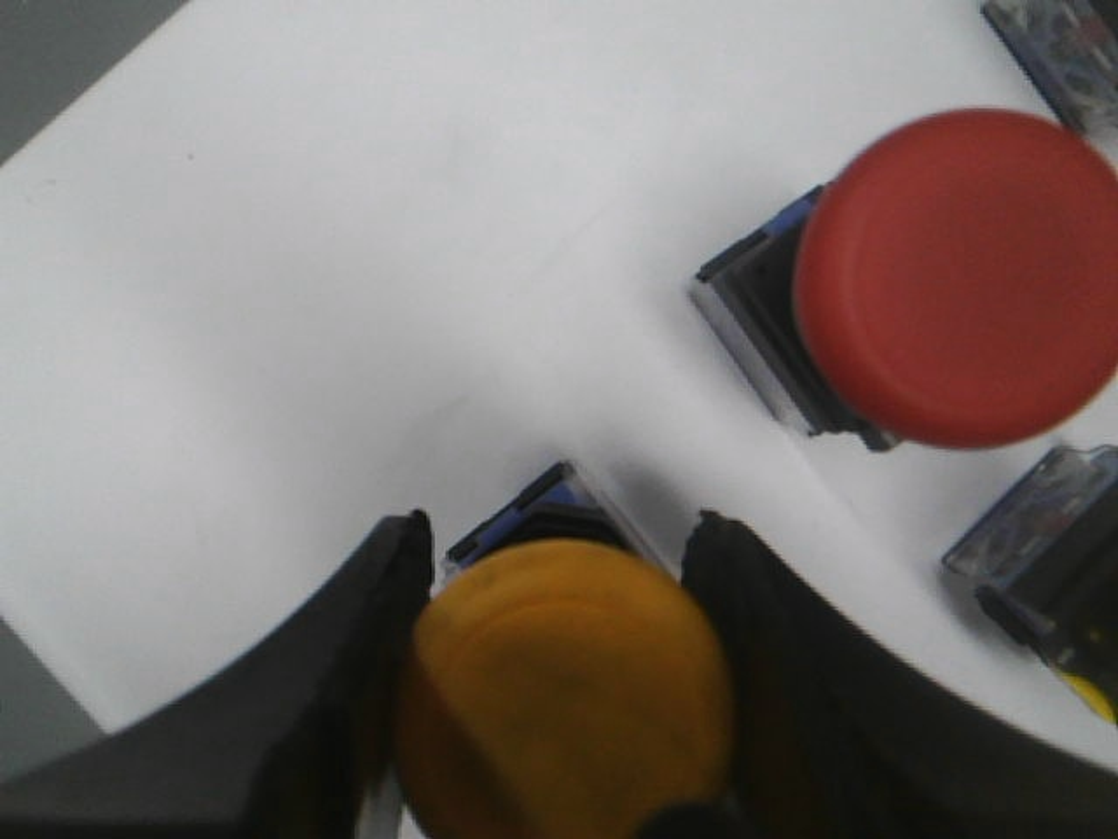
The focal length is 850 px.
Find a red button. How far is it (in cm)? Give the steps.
Pixel: (956, 263)
Edge pixels: (956, 112), (956, 446)
Size in pixels = 446 - 112 = 334 px
Actual size: about 3.7 cm
Depth = focal length * actual size / size in pixels = 850 * 3.7 / 334 = 9.4 cm
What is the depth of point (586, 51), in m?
0.169
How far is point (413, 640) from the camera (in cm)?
10.2
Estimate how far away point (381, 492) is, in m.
0.170
